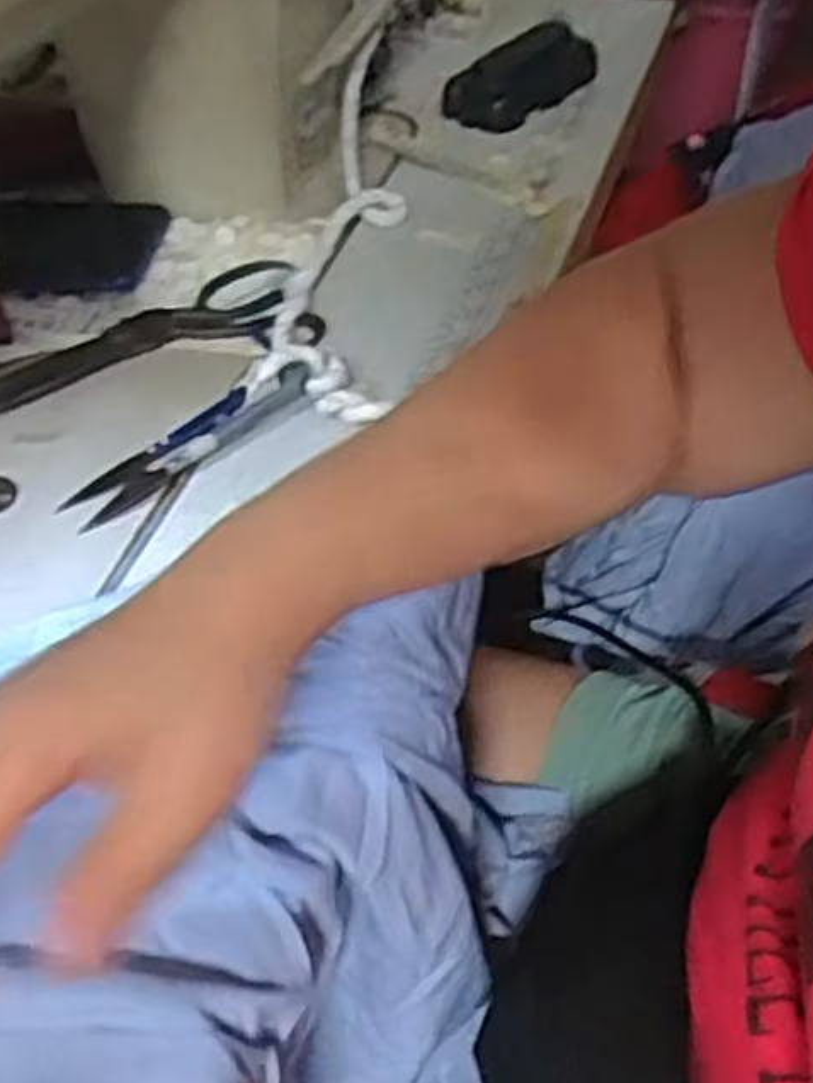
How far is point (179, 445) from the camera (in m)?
0.463
